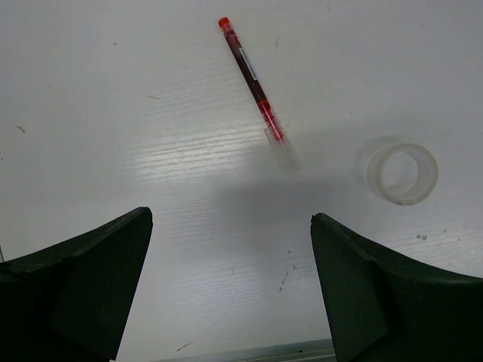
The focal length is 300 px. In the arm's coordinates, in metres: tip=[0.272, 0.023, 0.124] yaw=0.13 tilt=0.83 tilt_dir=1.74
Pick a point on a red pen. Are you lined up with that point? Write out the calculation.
Red pen: at (275, 135)
Spot straight below the gripper: (241, 195)
Offset right in the image ~ 0.030 m
Offset up in the image ~ 0.052 m
Image right, in the arm's axes = (cos(yaw), sin(yaw)) = (cos(0.13), sin(0.13)) = (0.992, 0.130)
Image up, in the arm's axes = (-sin(yaw), cos(yaw)) = (-0.130, 0.992)
Move = offset right * image right + offset up * image up = 0.030 * (0.992, 0.130) + 0.052 * (-0.130, 0.992) = (0.023, 0.055) m
Goal = tip + move = (0.272, 0.023) + (0.023, 0.055) = (0.295, 0.078) m
Length of the move = sqrt(0.023**2 + 0.055**2) = 0.060 m
Lined up (within 0.02 m)? 0.060 >= 0.02, so no
